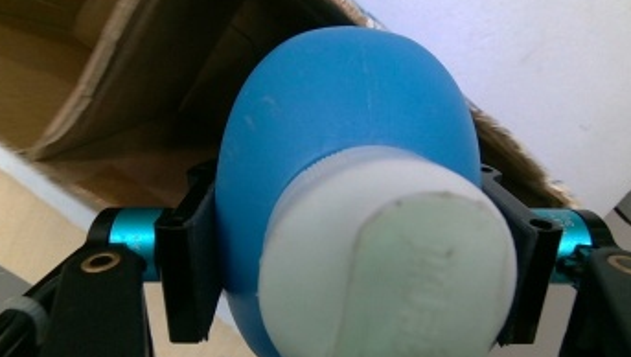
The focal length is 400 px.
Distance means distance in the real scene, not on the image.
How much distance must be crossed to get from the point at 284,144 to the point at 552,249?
0.058 metres

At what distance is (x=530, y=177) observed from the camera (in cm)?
12.3

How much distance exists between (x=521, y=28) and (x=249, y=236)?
267mm

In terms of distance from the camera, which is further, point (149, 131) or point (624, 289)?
point (149, 131)

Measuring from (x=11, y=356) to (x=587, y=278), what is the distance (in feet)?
0.327

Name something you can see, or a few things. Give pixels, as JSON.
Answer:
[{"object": "bottle", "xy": [346, 142]}]

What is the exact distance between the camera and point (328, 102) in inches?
3.25

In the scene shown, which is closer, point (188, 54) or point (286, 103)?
point (286, 103)

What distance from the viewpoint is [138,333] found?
2.25 inches

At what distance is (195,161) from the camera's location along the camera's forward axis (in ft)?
0.694

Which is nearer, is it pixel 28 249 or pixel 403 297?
pixel 403 297

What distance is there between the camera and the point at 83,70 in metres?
0.220

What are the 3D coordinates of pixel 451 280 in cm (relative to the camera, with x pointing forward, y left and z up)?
(6.1, -2.1, -1.6)

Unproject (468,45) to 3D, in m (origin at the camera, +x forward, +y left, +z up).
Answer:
(0.275, -0.104, 0.091)

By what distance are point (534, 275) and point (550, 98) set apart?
0.247 meters

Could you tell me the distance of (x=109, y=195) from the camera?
131 mm

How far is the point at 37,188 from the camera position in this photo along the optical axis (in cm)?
29.9

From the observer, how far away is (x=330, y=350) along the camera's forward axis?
0.202 ft
